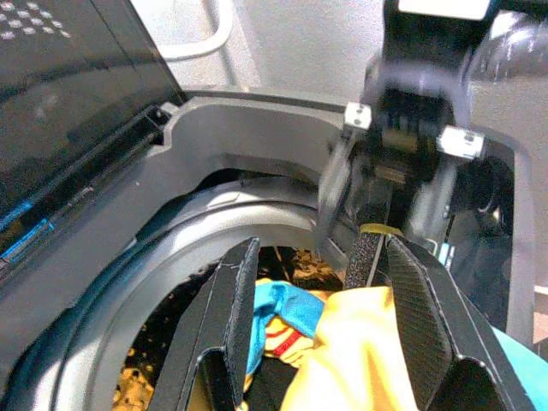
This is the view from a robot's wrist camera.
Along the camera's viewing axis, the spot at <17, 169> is 0.31m out.
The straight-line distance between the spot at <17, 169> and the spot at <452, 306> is 0.37m.
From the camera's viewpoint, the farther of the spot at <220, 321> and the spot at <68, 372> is the spot at <68, 372>.
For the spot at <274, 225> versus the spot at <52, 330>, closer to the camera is the spot at <52, 330>.
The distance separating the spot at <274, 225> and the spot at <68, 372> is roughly 0.29m.
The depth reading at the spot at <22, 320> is 0.30m.
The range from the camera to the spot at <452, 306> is 0.08m.
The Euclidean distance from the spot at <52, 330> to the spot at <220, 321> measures 0.38m.
